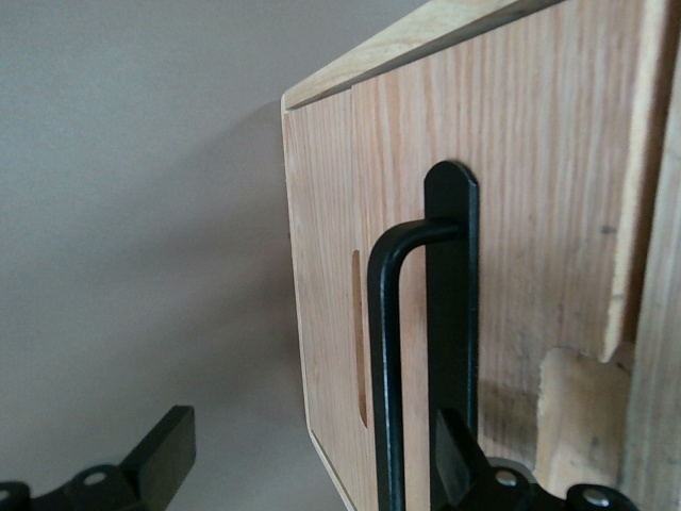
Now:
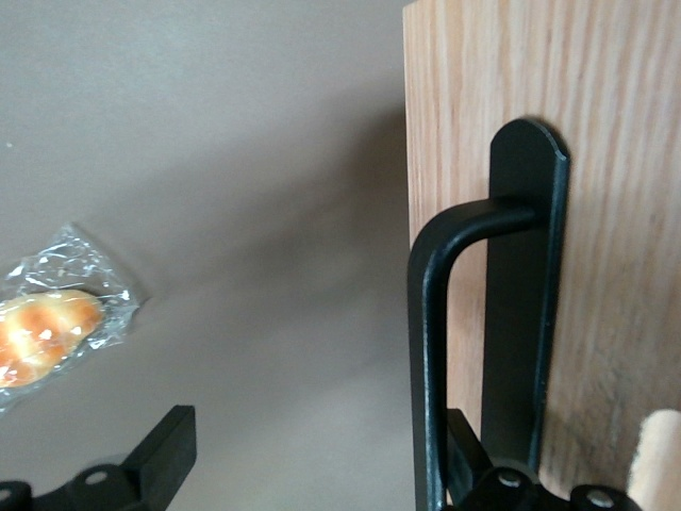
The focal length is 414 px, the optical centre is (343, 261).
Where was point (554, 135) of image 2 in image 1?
moved
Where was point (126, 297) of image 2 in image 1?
out of view
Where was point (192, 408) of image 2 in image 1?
on the gripper
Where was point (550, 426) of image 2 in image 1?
moved
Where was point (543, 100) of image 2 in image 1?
moved
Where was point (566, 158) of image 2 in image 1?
moved
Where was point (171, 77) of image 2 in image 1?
out of view
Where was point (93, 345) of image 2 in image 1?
out of view
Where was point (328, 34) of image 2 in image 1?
[47, 110]
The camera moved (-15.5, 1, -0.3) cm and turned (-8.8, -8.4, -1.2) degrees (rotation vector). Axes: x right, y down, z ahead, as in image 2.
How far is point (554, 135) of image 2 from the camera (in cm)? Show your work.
In image 1: it moved, so can't triangulate
Depth by eye ≈ 11.0 cm
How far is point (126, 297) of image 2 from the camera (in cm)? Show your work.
In image 1: out of view, so can't triangulate
Depth by eye ≈ 32.7 cm
